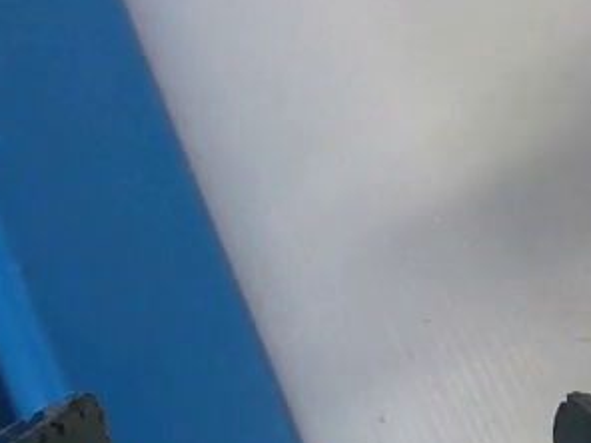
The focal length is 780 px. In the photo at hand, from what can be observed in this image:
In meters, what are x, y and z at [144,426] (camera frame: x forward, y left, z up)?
(0.243, 0.048, -0.065)

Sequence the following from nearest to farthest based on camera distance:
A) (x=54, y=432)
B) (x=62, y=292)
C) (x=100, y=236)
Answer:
(x=54, y=432) → (x=62, y=292) → (x=100, y=236)

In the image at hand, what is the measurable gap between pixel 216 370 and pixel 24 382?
0.084 m

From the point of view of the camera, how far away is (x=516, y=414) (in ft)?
0.860

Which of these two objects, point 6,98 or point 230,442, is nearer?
point 6,98

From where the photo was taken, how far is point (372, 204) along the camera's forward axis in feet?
0.943

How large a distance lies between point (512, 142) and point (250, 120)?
0.109 meters

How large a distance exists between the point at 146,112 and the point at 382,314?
0.121 m

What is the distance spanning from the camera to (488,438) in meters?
0.269

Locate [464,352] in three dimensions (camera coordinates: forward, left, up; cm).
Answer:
(27.1, -6.0, -4.7)

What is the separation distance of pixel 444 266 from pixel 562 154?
56 mm

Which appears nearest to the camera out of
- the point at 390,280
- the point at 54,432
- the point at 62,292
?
the point at 54,432

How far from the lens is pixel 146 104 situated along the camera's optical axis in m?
0.316

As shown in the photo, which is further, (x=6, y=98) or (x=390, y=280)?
(x=390, y=280)

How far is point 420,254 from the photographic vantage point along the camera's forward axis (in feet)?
0.912

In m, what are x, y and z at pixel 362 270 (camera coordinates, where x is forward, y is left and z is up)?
(0.293, -0.025, -0.019)

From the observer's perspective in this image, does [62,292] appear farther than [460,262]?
No

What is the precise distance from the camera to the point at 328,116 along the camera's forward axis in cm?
29.5

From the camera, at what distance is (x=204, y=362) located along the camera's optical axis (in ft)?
0.927

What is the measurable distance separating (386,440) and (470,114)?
0.417ft

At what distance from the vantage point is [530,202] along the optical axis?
9.94 inches

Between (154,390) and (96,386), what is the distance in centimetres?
2.6

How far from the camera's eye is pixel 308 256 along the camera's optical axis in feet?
1.006
